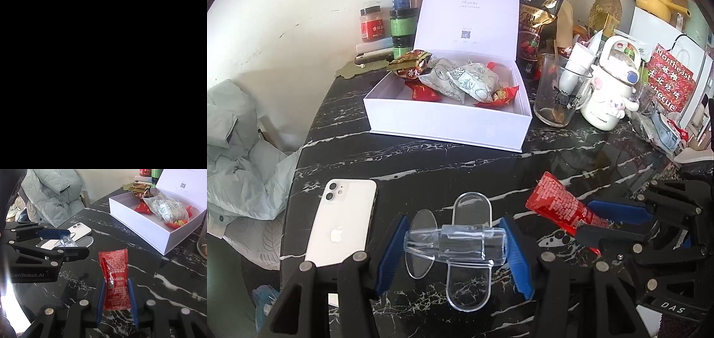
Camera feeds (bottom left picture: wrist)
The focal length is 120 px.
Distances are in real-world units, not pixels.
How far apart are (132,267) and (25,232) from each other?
19.7cm

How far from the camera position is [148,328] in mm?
138

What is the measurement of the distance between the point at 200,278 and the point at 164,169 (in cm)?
42.3

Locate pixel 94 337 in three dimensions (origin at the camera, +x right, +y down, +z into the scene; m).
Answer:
(-0.018, 0.127, 0.143)

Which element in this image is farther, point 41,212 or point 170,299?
point 41,212

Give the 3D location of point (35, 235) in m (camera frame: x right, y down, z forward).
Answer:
(-0.112, -0.028, 0.163)

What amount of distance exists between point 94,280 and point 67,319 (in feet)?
0.497

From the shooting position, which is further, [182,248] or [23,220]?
[23,220]

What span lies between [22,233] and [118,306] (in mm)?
161

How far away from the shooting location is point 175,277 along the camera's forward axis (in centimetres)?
18.4

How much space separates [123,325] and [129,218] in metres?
0.242

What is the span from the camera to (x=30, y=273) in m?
0.086

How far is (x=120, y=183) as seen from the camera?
0.672 meters

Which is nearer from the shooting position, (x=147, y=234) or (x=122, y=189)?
(x=147, y=234)

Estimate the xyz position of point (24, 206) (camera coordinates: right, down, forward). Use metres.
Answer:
(-1.316, -0.729, 1.441)

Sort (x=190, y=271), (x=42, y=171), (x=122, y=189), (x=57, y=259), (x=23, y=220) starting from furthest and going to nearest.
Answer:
(x=23, y=220)
(x=42, y=171)
(x=122, y=189)
(x=190, y=271)
(x=57, y=259)

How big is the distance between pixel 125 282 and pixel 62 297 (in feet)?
0.453

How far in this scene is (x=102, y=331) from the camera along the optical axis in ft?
0.488

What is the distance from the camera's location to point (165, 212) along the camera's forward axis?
10.43 inches

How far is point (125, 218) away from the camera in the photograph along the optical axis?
0.295m

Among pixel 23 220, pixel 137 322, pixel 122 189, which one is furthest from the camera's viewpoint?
pixel 23 220

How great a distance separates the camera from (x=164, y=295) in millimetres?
168

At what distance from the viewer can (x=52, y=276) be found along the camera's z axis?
100 mm
